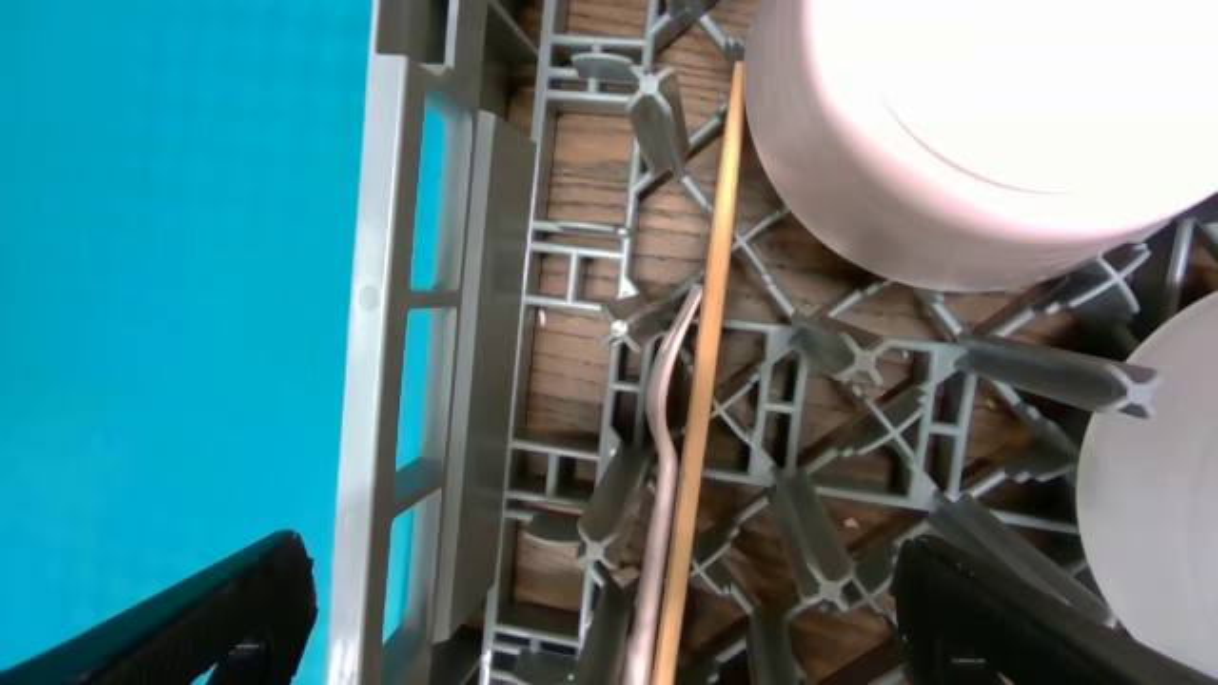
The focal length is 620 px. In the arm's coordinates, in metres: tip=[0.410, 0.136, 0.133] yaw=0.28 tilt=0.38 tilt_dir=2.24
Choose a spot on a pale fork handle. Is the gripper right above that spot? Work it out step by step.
Pale fork handle: pixel (661, 505)
Going straight down, the gripper lands at: (653, 425)
Gap right in the image ≈ 0.003 m
Gap up in the image ≈ -0.022 m
Image right, in the arm's axes = (cos(yaw), sin(yaw)) = (cos(0.28), sin(0.28)) = (0.961, 0.276)
Image up, in the arm's axes = (-sin(yaw), cos(yaw)) = (-0.276, 0.961)
Move = gap right · image right + gap up · image up = 0.003 · (0.961, 0.276) + (-0.022) · (-0.276, 0.961) = (0.009, -0.020) m
Goal = tip + move = (0.410, 0.136) + (0.009, -0.020) = (0.419, 0.116) m
Distance to move = √(0.009² + (-0.020)²) = 0.022 m
Lined up (within 0.02 m)? 0.022 ≥ 0.02, so no
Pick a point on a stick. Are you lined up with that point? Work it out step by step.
Stick: pixel (708, 343)
Going straight down, the gripper lands at: (653, 425)
Gap right in the image ≈ 0.016 m
Gap up in the image ≈ 0.027 m
Image right, in the arm's axes = (cos(yaw), sin(yaw)) = (cos(0.28), sin(0.28)) = (0.961, 0.276)
Image up, in the arm's axes = (-sin(yaw), cos(yaw)) = (-0.276, 0.961)
Move = gap right · image right + gap up · image up = 0.016 · (0.961, 0.276) + 0.027 · (-0.276, 0.961) = (0.008, 0.030) m
Goal = tip + move = (0.410, 0.136) + (0.008, 0.030) = (0.418, 0.166) m
Distance to move = √(0.008² + 0.030²) = 0.031 m
Lined up (within 0.02 m)? 0.031 ≥ 0.02, so no
